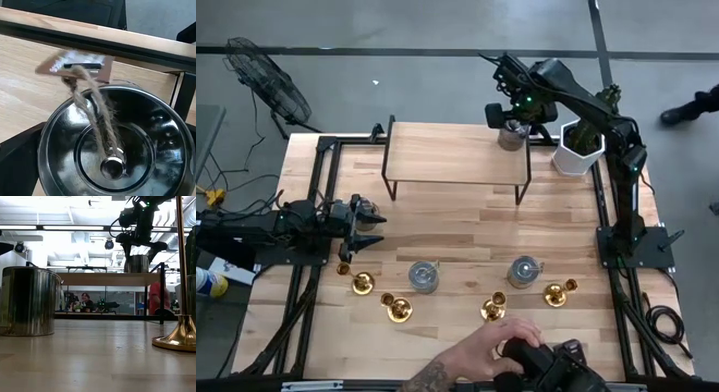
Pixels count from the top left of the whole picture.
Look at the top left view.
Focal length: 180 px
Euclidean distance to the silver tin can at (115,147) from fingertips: 3 centimetres.
